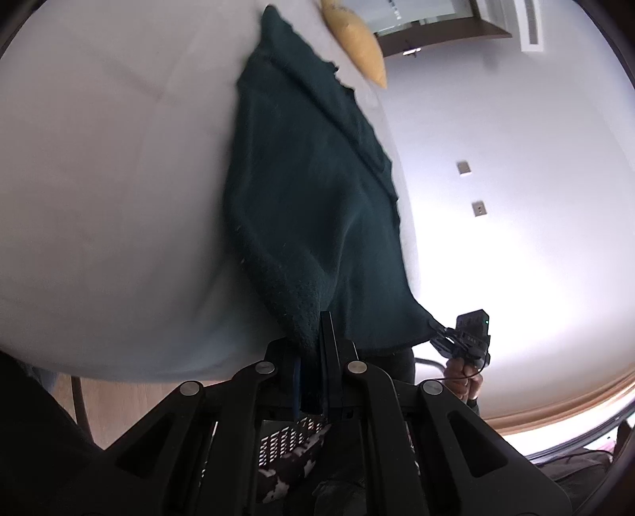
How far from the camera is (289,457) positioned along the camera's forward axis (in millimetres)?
301

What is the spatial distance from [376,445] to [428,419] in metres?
0.020

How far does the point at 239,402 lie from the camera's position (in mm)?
62

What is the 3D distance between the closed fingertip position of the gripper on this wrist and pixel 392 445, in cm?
8.9

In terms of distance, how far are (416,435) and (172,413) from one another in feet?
0.250

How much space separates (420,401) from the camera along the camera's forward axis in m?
0.064

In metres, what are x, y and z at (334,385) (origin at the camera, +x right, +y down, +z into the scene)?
(0.009, 0.044, 0.075)

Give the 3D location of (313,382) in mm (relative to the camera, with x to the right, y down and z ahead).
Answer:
(2, 51, 90)

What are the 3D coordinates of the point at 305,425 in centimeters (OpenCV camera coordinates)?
(-0.8, 32.4, 38.9)

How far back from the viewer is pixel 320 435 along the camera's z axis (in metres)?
0.375

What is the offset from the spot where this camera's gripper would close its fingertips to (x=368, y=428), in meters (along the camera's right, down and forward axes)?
(0.017, 0.014, -0.075)

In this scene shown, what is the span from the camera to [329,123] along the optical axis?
1.013 ft

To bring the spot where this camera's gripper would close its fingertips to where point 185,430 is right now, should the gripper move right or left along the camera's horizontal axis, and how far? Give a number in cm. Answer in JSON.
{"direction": "left", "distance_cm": 3.4}

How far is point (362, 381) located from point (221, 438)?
0.159 ft

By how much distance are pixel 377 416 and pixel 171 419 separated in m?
0.062

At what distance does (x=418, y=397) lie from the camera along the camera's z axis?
0.067 m

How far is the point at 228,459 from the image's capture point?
4.1cm

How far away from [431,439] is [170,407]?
0.078 metres

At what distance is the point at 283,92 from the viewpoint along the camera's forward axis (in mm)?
225

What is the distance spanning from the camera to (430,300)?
1608mm

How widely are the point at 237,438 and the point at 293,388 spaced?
0.030m
